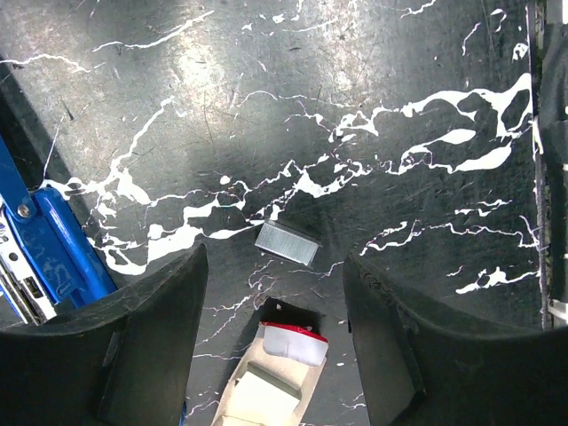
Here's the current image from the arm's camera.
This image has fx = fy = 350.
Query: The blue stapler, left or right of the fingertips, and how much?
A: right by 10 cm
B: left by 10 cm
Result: B: left by 10 cm
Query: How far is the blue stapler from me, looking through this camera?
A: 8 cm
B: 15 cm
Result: B: 15 cm
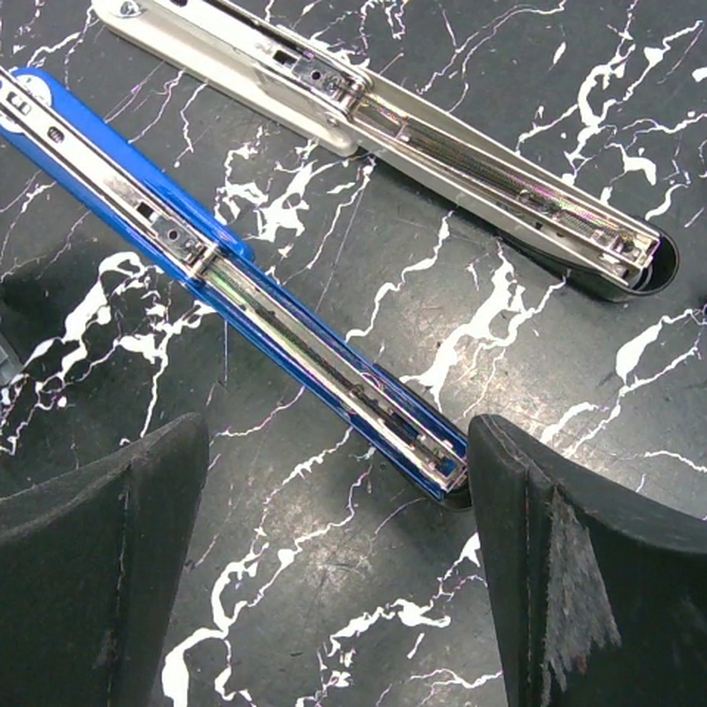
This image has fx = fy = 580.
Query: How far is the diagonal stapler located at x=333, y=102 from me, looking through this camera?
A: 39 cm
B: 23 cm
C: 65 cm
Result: B: 23 cm
